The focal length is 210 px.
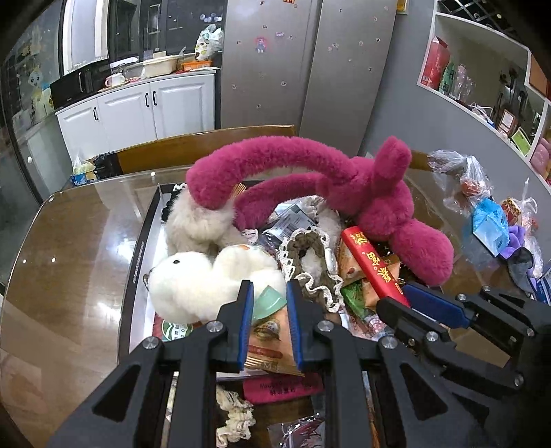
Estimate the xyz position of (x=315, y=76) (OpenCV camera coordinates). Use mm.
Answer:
(234, -794, 864)

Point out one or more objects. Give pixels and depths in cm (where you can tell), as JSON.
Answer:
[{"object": "pink packet", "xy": [282, 386], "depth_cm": 13.8}, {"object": "magenta plush headband", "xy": [310, 165], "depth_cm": 16.5}, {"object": "black tray", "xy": [137, 248], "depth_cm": 17.6}, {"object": "glass-topped brown table", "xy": [69, 241]}, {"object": "cream scrunchie", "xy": [234, 420]}, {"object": "lace-edged scrunchie", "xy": [310, 262]}]

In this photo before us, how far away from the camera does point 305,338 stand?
7.5cm

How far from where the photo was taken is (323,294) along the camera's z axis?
0.15m

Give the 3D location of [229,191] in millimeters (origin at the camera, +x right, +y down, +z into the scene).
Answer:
(-32, -31, 166)

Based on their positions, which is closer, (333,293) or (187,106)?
(333,293)

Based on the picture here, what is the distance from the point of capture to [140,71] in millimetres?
1045

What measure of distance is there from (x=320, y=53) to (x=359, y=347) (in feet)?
3.88

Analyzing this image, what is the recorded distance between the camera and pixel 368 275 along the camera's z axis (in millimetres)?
132

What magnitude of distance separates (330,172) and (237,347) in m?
0.15

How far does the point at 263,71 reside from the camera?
816mm

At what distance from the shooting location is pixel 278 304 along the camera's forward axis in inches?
5.45

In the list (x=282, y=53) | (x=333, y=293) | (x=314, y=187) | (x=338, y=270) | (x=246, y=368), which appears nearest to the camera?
(x=246, y=368)

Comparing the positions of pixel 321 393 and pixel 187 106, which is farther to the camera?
pixel 187 106

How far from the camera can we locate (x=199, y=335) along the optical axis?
0.07 meters

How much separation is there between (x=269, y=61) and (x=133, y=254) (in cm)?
103.9

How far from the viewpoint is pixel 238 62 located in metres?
0.76

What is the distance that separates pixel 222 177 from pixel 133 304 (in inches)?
5.32
